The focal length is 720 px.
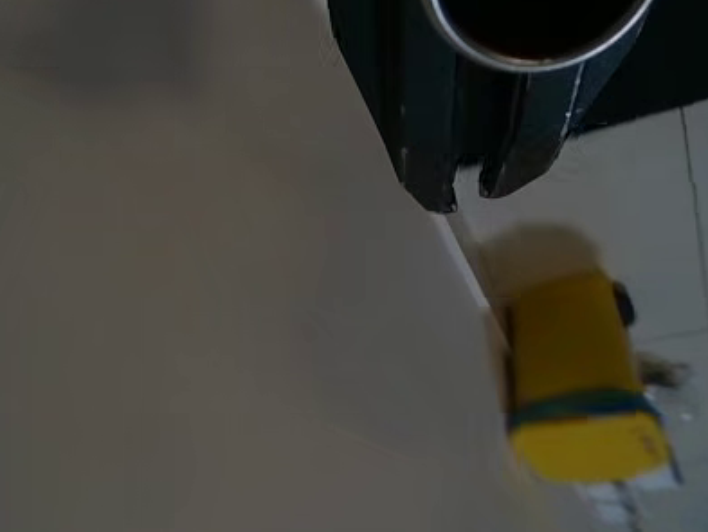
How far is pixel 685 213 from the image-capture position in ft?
3.35

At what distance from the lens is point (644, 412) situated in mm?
944

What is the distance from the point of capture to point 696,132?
91.7cm

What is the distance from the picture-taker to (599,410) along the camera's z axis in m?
0.96

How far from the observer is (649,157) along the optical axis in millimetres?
953

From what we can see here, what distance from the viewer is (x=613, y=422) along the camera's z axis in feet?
3.13

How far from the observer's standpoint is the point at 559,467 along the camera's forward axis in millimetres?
1064

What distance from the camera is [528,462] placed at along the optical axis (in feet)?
3.50
